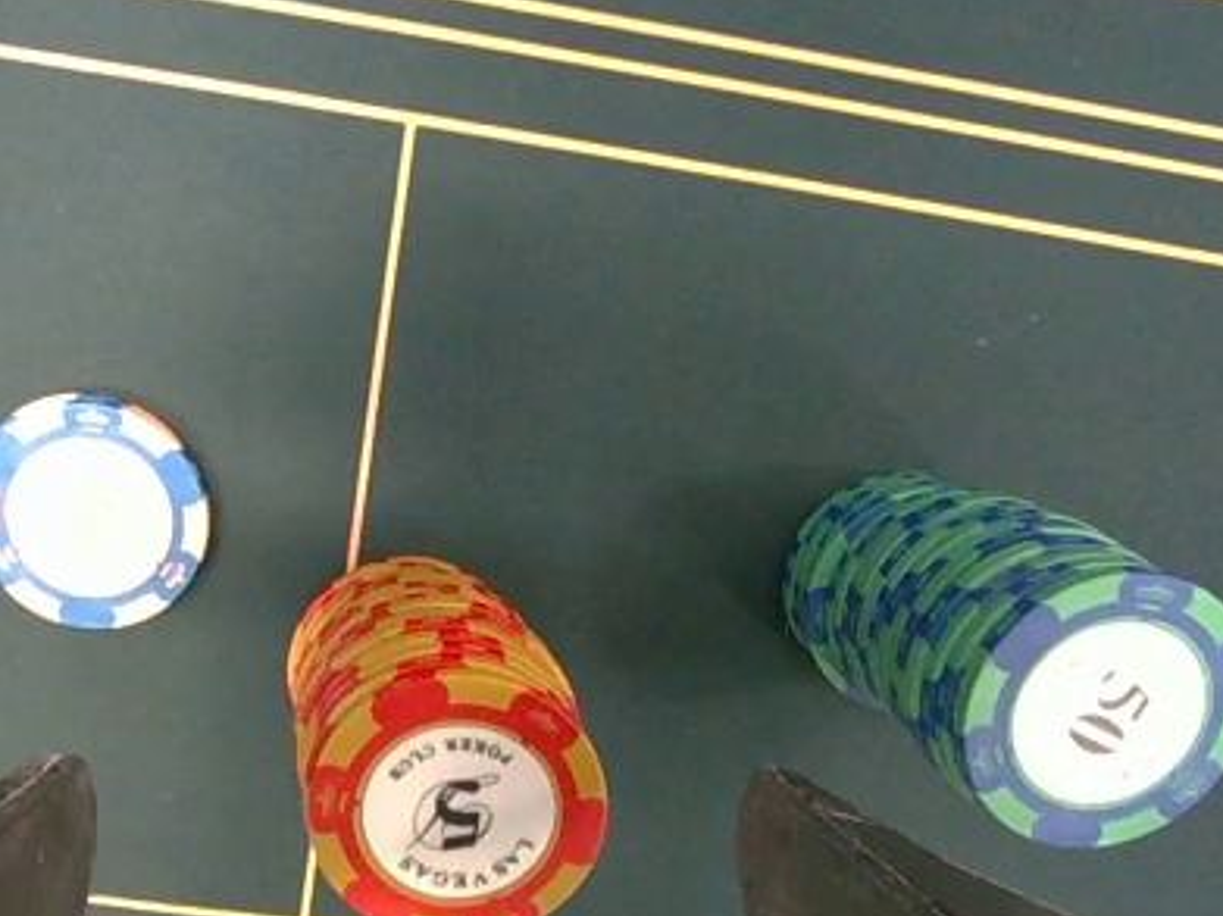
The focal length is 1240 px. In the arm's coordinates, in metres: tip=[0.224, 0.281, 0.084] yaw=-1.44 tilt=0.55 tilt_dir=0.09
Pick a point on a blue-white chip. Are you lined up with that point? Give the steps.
Blue-white chip: pixel (89, 504)
Where the gripper would land: (415, 751)
Error right in the picture ≈ -0.055 m
Error up in the picture ≈ 0.019 m
Picture right, in the arm's axes = (cos(yaw), sin(yaw)) = (cos(-1.44), sin(-1.44)) = (0.130, -0.991)
Picture up, in the arm's axes = (-sin(yaw), cos(yaw)) = (0.991, 0.130)
Move = error right * picture right + error up * picture up = -0.055 * (0.130, -0.991) + 0.019 * (0.991, 0.130) = (0.012, 0.057) m
Target = tip + move = (0.224, 0.281) + (0.012, 0.057) = (0.236, 0.338) m
Distance to move = sqrt(0.012^2 + 0.057^2) = 0.058 m
Lined up (within 0.02 m)? 0.058 >= 0.02, so no
